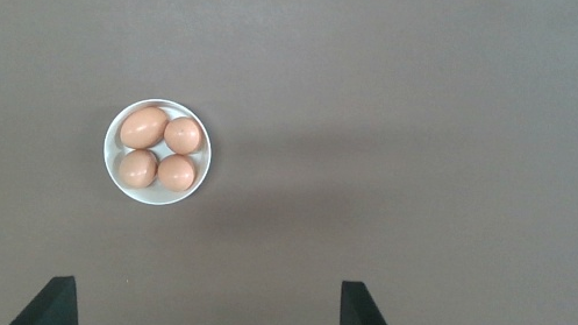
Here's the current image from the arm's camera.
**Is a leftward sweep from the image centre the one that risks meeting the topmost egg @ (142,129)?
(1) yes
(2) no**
(1)

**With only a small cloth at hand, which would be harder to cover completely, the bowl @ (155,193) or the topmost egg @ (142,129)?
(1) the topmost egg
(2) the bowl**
(2)

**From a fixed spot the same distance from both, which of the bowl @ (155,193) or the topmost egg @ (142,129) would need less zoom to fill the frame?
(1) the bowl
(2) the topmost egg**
(1)

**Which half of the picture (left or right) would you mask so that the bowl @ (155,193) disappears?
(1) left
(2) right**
(1)

